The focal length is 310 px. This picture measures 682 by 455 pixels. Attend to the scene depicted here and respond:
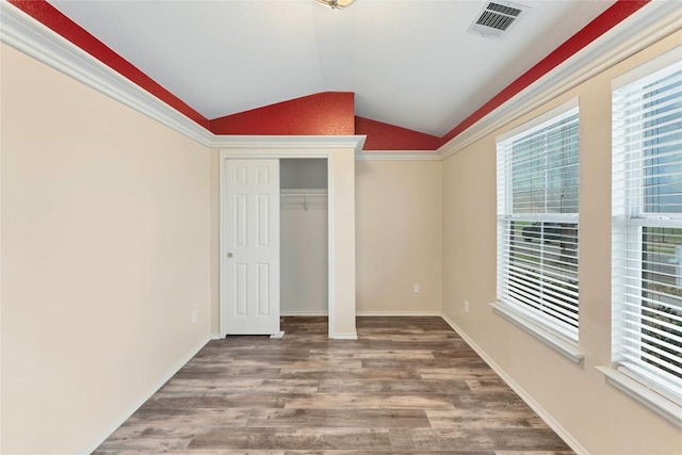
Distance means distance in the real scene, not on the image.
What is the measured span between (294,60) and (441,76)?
1.26m

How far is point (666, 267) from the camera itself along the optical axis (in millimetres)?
1372

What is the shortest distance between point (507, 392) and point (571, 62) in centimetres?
226

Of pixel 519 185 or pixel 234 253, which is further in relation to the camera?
pixel 234 253

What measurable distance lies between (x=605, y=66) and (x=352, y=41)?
1.65 metres

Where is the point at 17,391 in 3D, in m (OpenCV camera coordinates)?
(-1.45, 0.73, 1.37)

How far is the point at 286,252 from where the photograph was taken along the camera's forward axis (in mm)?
4309

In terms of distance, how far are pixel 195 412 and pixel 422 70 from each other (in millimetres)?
3136

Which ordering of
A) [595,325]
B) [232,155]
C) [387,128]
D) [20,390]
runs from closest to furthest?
[20,390]
[595,325]
[232,155]
[387,128]

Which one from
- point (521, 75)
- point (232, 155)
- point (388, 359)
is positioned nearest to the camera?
point (521, 75)

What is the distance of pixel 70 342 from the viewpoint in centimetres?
165

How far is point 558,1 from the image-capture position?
1592 mm

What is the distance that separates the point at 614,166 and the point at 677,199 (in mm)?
296

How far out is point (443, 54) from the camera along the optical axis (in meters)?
2.28

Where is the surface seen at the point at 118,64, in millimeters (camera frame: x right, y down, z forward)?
(-1476, -1083, 2035)

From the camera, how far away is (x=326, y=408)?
2.16 m

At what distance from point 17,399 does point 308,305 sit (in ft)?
10.2

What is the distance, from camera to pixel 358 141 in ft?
11.1

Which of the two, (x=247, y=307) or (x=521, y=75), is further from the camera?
(x=247, y=307)

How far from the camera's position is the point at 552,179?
2.07m

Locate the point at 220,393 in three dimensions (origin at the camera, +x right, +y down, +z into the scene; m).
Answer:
(-0.93, 1.28, 2.35)

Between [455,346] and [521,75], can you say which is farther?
[455,346]

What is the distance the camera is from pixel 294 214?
14.1 feet
